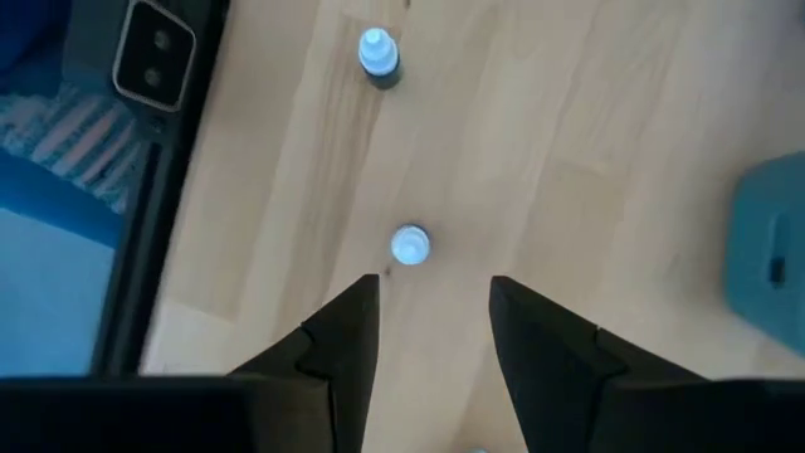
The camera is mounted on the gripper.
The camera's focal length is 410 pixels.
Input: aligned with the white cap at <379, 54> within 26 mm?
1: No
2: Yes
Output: 1
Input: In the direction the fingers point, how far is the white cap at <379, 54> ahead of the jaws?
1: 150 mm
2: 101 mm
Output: 2
